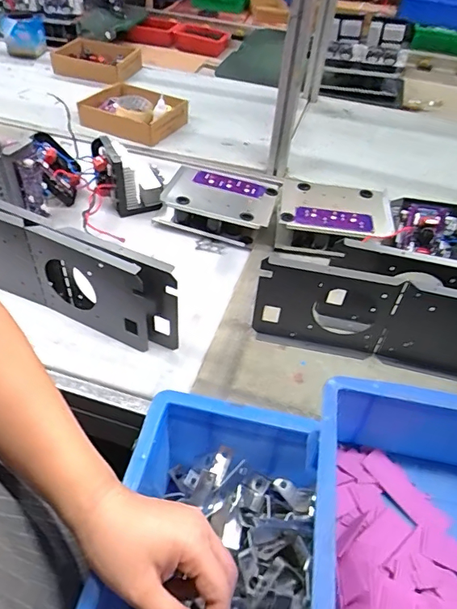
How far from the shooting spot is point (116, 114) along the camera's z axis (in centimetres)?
108.8

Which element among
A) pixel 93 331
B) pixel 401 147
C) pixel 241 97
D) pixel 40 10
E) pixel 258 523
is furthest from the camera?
pixel 40 10

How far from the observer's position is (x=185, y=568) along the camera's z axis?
0.292 metres

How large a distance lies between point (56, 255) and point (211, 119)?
76.1cm

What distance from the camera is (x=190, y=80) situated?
4.587ft

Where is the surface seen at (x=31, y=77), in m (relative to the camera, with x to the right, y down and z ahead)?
(-0.588, -0.675, 1.354)

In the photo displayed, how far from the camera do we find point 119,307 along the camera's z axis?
0.614 m

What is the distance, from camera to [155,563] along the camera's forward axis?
288mm

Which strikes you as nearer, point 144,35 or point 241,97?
point 241,97

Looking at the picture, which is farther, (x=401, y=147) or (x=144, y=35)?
(x=144, y=35)

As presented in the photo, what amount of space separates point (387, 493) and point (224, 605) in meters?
0.166

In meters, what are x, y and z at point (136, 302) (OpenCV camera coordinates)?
(-0.119, -0.003, 0.585)

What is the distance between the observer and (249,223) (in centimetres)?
78.7

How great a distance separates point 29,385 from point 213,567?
0.179 metres

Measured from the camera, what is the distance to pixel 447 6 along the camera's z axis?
188.7cm

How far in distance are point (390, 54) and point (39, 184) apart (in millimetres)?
1091

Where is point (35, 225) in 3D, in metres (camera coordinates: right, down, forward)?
(-0.252, -0.103, 0.592)

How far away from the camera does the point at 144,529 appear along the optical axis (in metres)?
0.297

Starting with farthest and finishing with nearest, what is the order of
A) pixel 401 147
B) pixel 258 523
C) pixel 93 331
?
pixel 401 147
pixel 93 331
pixel 258 523

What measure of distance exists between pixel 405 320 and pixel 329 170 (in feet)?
1.806

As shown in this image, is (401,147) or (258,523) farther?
(401,147)

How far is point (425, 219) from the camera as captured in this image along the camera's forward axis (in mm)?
791

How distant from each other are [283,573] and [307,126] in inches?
40.87
